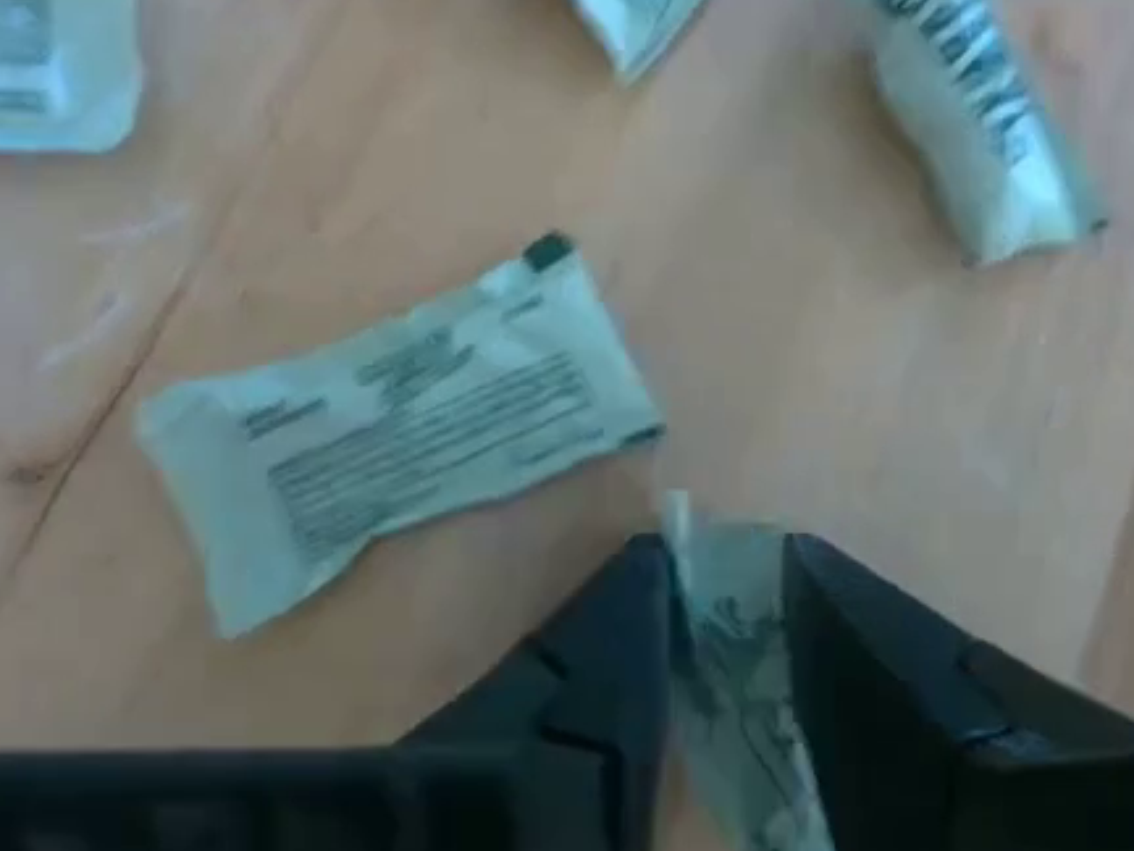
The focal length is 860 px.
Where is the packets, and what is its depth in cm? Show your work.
Location: (395, 437)
Endpoints: (184, 521), (605, 313)
Apparent size = √((605 − 184)² + (521 − 313)²) = 470 px
True size ≈ 5.9 cm
Depth = focal length × true size ÷ apparent size = 860 × 5.9 ÷ 470 = 10.8 cm
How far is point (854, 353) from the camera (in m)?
0.119
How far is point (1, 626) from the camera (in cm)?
10.3
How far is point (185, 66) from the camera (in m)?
0.117
